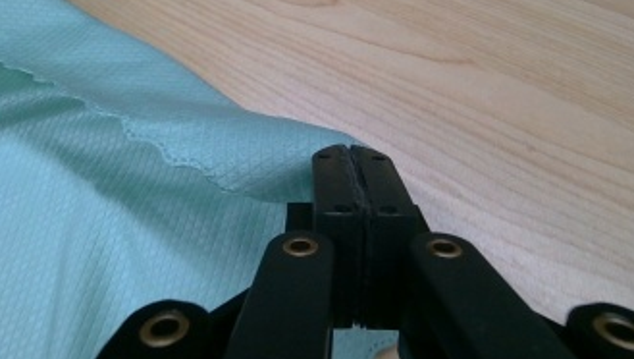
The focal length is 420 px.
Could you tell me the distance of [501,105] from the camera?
16.0cm

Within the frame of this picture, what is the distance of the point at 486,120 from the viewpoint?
0.158 meters

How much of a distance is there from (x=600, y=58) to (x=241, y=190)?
0.150m

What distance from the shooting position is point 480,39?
17.3 cm

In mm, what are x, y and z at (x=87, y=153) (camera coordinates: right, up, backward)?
(-89, 10, -161)

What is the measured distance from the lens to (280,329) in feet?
0.180

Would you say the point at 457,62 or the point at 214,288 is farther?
the point at 457,62

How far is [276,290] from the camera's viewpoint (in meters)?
0.062

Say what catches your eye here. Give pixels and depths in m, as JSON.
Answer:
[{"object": "folded cloth", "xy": [79, 226], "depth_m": 0.149}]

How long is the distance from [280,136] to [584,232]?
0.105 meters

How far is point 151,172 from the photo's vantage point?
5.95 inches

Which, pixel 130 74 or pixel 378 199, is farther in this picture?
pixel 130 74

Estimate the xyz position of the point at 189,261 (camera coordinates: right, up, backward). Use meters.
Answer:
(-0.039, -0.025, -0.128)

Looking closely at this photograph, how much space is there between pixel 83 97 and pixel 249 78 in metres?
0.065

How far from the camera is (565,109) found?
6.21 inches

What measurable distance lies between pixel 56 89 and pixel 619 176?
0.216 m

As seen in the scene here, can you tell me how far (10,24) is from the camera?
17.4 centimetres

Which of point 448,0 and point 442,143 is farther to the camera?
point 448,0
